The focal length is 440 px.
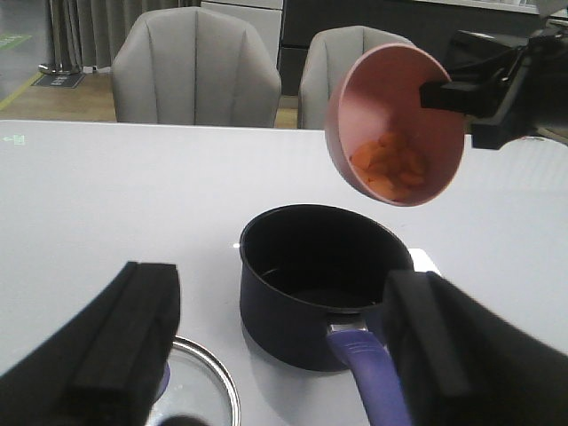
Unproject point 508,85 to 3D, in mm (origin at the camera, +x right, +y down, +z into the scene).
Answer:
(156, -76, 308)

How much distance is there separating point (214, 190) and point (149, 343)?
0.601 metres

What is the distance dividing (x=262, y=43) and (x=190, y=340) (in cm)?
98.9

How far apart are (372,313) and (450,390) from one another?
29.5 centimetres

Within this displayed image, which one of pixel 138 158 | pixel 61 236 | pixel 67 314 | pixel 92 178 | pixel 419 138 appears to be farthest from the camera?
pixel 138 158

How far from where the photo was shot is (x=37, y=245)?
0.516 metres

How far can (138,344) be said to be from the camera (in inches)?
3.14

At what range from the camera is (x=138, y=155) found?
75.1cm

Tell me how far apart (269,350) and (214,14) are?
41.44 inches

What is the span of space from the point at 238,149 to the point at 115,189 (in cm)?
25.3

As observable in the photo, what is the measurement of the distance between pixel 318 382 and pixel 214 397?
9.3 centimetres

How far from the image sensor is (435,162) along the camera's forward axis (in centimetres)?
36.8

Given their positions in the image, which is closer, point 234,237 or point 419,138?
point 419,138

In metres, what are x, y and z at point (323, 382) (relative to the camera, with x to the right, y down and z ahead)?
(0.035, 0.169, 0.399)

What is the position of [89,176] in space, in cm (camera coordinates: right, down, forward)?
(-29.6, -2.9, 66.9)

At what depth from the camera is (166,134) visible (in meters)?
0.843

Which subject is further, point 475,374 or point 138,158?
point 138,158

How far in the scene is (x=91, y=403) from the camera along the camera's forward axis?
0.070 metres

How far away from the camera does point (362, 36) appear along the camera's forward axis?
52.65 inches

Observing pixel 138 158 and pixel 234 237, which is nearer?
pixel 234 237

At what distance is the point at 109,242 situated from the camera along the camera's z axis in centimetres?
53.5

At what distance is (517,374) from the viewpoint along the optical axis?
2.82 inches

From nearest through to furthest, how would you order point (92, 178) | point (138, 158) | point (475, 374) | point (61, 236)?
point (475, 374) < point (61, 236) < point (92, 178) < point (138, 158)
